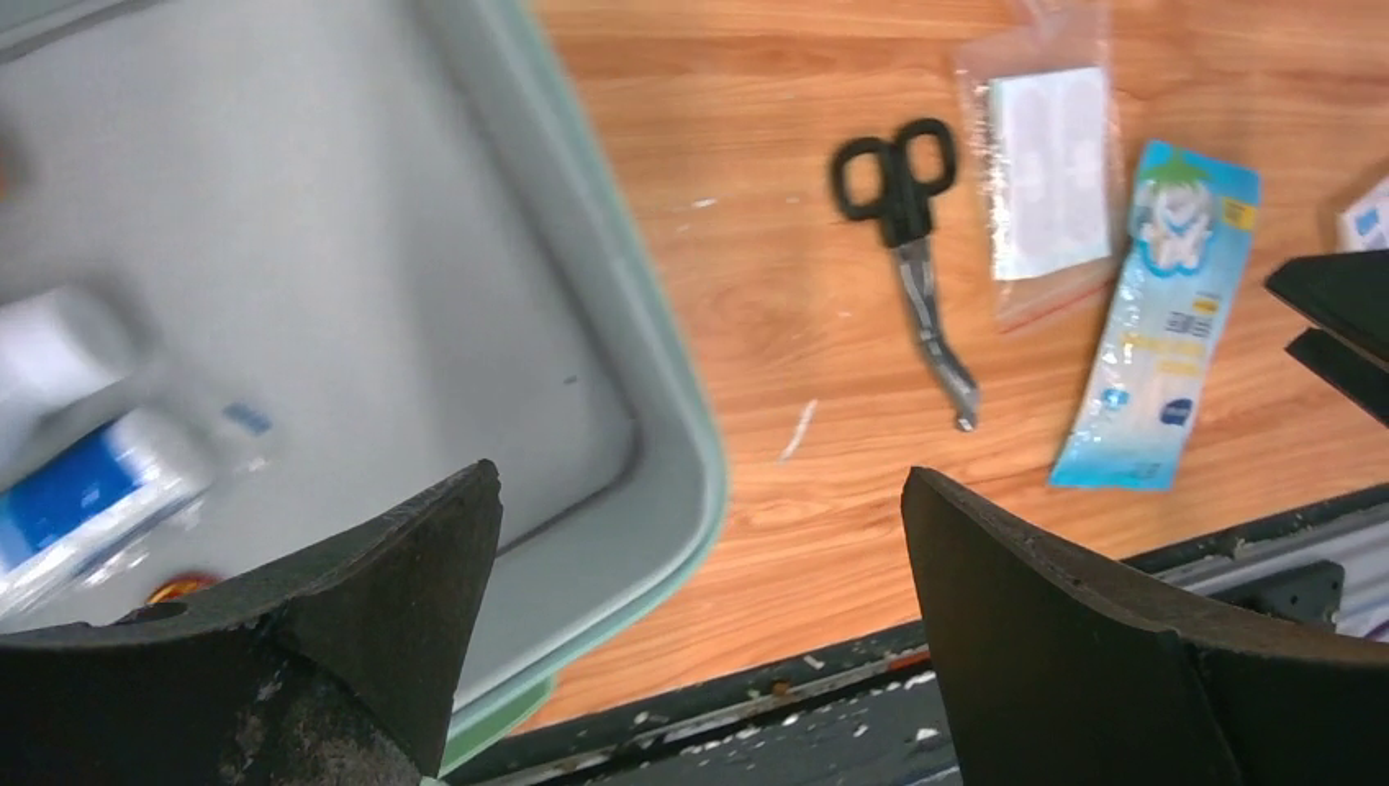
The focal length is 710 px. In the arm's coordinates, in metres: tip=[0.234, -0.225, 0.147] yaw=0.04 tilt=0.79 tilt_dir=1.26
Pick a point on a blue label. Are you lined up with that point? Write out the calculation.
Blue label: pixel (84, 482)
Where the gripper would land if it went straight down: (589, 392)
Gap right in the picture ≈ -0.149 m
Gap up in the picture ≈ -0.017 m
Picture right, in the arm's axes = (cos(yaw), sin(yaw)) = (cos(0.04), sin(0.04)) = (0.999, 0.040)
Picture up, in the arm's axes = (-sin(yaw), cos(yaw)) = (-0.040, 0.999)
Move = gap right × picture right + gap up × picture up = -0.149 × (0.999, 0.040) + (-0.017) × (-0.040, 0.999) = (-0.148, -0.023) m
Goal = tip + move = (0.234, -0.225) + (-0.148, -0.023) = (0.086, -0.248) m
Length of the move = √((-0.148)² + (-0.023)²) = 0.150 m
Lined up (within 0.02 m)? 0.150 ≥ 0.02, so no
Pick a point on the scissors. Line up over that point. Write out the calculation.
Scissors: pixel (900, 208)
Where the gripper would land if it went straight down: (589, 392)
Gap right in the picture ≈ 0.133 m
Gap up in the picture ≈ 0.075 m
Picture right, in the arm's axes = (cos(yaw), sin(yaw)) = (cos(0.04), sin(0.04)) = (0.999, 0.040)
Picture up, in the arm's axes = (-sin(yaw), cos(yaw)) = (-0.040, 0.999)
Move = gap right × picture right + gap up × picture up = 0.133 × (0.999, 0.040) + 0.075 × (-0.040, 0.999) = (0.130, 0.080) m
Goal = tip + move = (0.234, -0.225) + (0.130, 0.080) = (0.364, -0.145) m
Length of the move = √(0.130² + 0.080²) = 0.153 m
Lined up to begin with (within 0.02 m)? 0.153 ≥ 0.02, so no
